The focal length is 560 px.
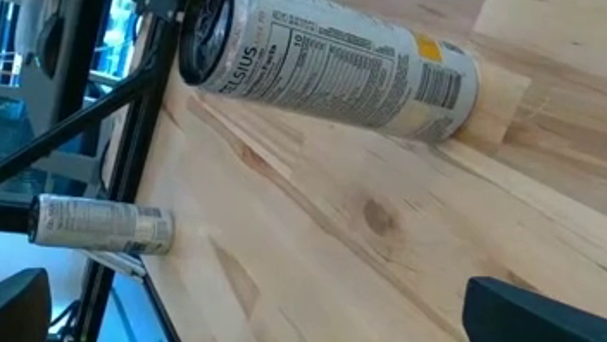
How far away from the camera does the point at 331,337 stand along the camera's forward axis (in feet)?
1.287

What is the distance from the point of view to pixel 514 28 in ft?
1.035

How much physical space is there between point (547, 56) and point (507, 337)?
230mm

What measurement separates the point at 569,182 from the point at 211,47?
0.578ft

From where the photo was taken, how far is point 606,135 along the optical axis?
268 mm

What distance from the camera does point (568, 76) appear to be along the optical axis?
28.7 cm

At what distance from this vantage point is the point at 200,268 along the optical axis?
57.6cm

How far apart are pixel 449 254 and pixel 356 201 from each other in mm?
88

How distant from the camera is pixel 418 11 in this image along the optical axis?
375 mm

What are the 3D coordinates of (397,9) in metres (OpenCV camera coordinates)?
(0.060, -0.106, 0.389)

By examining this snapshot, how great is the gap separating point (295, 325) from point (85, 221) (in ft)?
0.986

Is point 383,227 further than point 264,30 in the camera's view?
Yes

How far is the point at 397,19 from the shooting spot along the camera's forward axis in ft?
1.272

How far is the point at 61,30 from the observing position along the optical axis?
43.96 inches

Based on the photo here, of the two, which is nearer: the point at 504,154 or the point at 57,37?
the point at 504,154

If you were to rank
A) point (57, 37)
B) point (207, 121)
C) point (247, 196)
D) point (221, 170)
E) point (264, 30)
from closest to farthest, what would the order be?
point (264, 30), point (247, 196), point (221, 170), point (207, 121), point (57, 37)

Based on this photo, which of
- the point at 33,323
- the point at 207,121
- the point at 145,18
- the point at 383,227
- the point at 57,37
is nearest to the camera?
the point at 33,323

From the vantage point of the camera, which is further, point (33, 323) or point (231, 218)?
point (231, 218)

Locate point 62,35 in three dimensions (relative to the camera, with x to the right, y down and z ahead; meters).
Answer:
(-0.484, -0.274, 1.075)

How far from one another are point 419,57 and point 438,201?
8.7cm

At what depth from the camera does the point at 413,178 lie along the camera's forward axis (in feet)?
1.167

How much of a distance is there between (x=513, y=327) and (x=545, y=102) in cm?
21.9

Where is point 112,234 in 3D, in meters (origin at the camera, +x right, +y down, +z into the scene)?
(-0.220, 0.072, 0.615)
